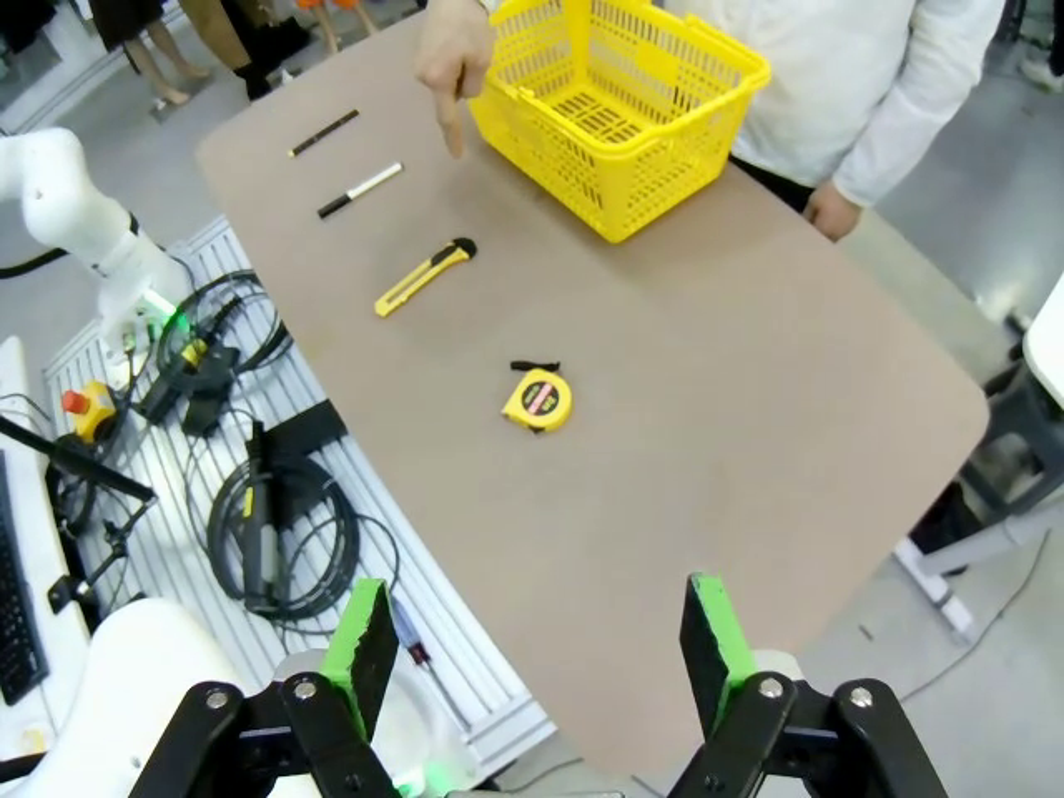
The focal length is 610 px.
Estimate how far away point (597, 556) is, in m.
0.57
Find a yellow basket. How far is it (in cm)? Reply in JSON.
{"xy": [615, 100], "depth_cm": 78.3}
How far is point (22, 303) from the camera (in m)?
2.33
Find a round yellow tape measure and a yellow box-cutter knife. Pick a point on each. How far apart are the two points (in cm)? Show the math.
Round yellow tape measure: at (541, 399), depth ≈ 62.5 cm
Yellow box-cutter knife: at (459, 250), depth ≈ 73.6 cm
Gap in the image plane ≈ 21.4 cm
Depth gap = 73.6 - 62.5 = 11.1 cm
Total distance = √(gap in the image plane² + depth gap²) = √(21.4² + 11.1²) = 24.1 cm
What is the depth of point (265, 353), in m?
0.89
